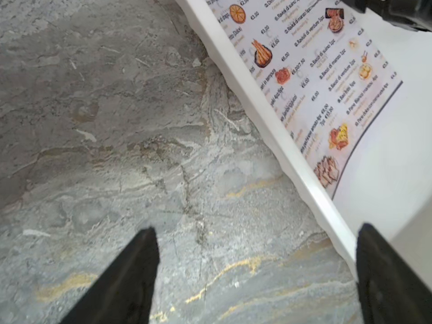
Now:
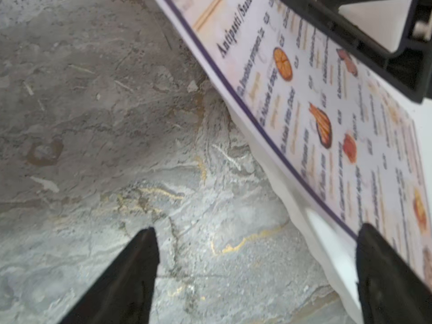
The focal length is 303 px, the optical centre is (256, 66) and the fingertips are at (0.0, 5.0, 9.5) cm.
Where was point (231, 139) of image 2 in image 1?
[230, 105]
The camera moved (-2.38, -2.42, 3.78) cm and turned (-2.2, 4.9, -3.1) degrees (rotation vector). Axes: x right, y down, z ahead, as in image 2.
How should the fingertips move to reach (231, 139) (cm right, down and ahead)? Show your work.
Match in image 1: (230, 105)
Lens distortion: small
With the camera's turn undone = (230, 105) rotated by (2.2, -4.9, 3.1) degrees = (202, 91)
Disparity in y = 91 - 139 = -48 px
Pixels from centre = 91 - 66 = 25 px
Depth = (focal length * move down - pixels from centre * move ahead) / disparity = (303 * (-2.42) - 25 * 3.78) / (-48) = (-733.26 - 94.5) / (-48) = -827.76 / (-48) = 17.2 cm
Right of the camera ≈ -1.4 cm
Down from the camera ≈ 3.9 cm
Offset = (right, down, depth) - fingertips = (-1.4, 3.9, 17.2) - (0.0, 5.0, 9.5) = (-1.4, -1.1, 7.7) cm
If I closed now, would that point be between the fingertips? no
